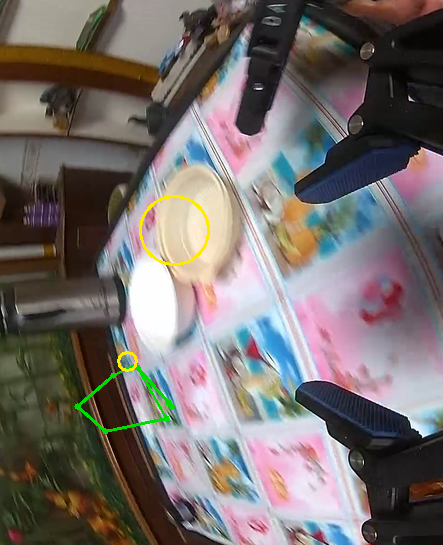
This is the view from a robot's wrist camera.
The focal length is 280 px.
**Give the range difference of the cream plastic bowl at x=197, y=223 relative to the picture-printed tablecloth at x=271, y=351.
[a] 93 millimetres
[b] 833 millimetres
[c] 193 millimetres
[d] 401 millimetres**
a

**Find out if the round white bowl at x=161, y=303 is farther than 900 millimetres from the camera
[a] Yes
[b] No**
b

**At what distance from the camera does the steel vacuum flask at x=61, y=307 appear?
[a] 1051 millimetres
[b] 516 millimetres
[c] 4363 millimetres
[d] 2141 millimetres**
b

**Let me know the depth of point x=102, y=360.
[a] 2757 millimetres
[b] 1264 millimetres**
b

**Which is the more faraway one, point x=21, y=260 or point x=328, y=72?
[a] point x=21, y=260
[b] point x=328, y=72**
a

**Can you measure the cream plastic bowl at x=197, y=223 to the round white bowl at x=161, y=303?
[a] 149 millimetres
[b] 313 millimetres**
a

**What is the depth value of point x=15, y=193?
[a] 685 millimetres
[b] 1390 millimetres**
b

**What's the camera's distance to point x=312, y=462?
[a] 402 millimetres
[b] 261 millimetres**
b

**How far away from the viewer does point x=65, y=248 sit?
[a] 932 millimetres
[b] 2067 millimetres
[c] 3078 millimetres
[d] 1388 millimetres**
d

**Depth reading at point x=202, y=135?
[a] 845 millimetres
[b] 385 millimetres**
b

